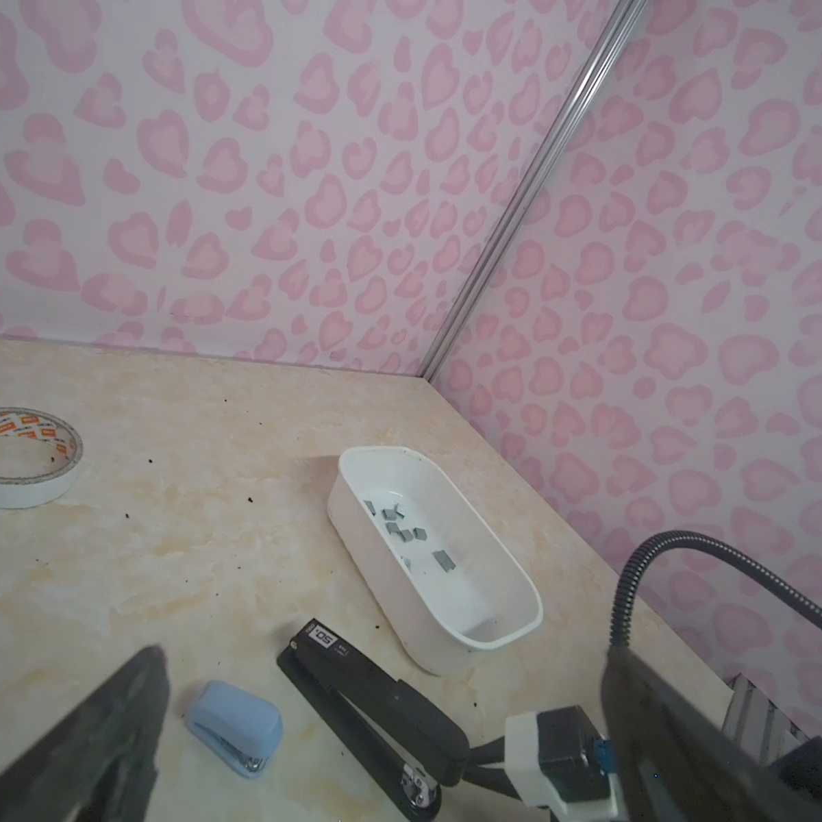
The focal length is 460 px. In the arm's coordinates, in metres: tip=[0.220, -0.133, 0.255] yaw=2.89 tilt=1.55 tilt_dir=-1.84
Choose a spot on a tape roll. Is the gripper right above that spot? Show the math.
Tape roll: at (11, 457)
Where the gripper would land: below the picture
Gap right in the picture ≈ -0.219 m
Gap up in the picture ≈ 0.276 m
Picture right, in the arm's axes = (cos(yaw), sin(yaw)) = (cos(2.89), sin(2.89)) = (-0.969, 0.249)
Picture up, in the arm's axes = (-sin(yaw), cos(yaw)) = (-0.249, -0.969)
Move = gap right · picture right + gap up · picture up = -0.219 · (-0.969, 0.249) + 0.276 · (-0.249, -0.969) = (0.143, -0.322) m
Target = tip + move = (0.220, -0.133) + (0.143, -0.322) = (0.363, -0.455) m
Distance to move = √(0.143² + (-0.322)²) = 0.352 m
Lined up (within 0.02 m)? 0.352 ≥ 0.02, so no
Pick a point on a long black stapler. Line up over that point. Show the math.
Long black stapler: at (366, 692)
Where the gripper would land: below the picture
Gap right in the picture ≈ 0.102 m
Gap up in the picture ≈ 0.147 m
Picture right, in the arm's axes = (cos(yaw), sin(yaw)) = (cos(2.89), sin(2.89)) = (-0.969, 0.249)
Picture up, in the arm's axes = (-sin(yaw), cos(yaw)) = (-0.249, -0.969)
Move = gap right · picture right + gap up · picture up = 0.102 · (-0.969, 0.249) + 0.147 · (-0.249, -0.969) = (-0.135, -0.117) m
Target = tip + move = (0.220, -0.133) + (-0.135, -0.117) = (0.085, -0.250) m
Distance to move = √((-0.135)² + (-0.117)²) = 0.179 m
Lined up before moving (within 0.02 m)? 0.179 ≥ 0.02, so no
